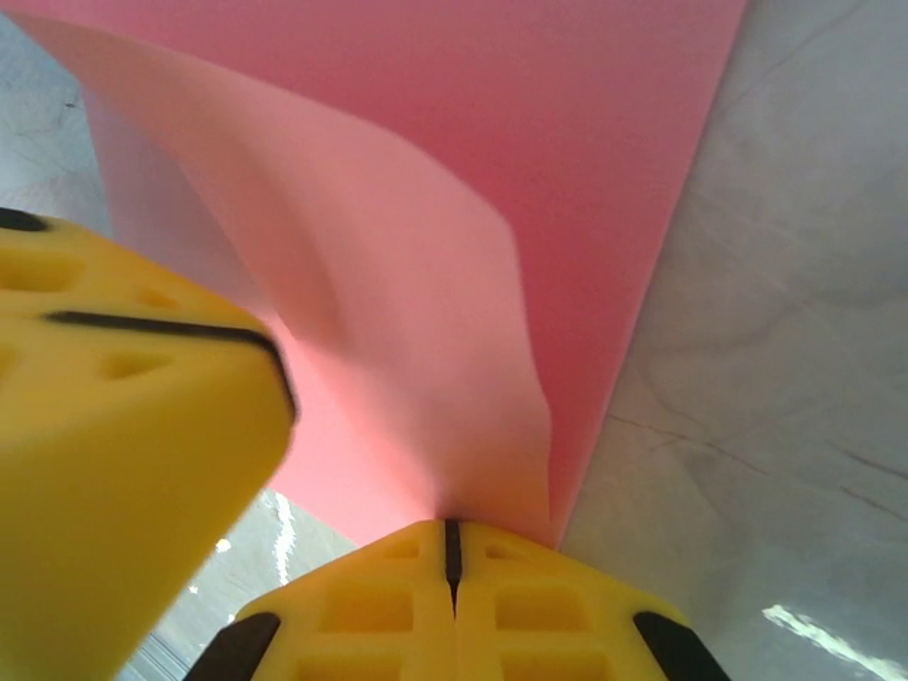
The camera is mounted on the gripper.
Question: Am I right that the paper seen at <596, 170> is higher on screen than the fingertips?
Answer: yes

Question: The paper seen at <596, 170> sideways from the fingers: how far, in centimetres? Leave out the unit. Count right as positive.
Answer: +1.3

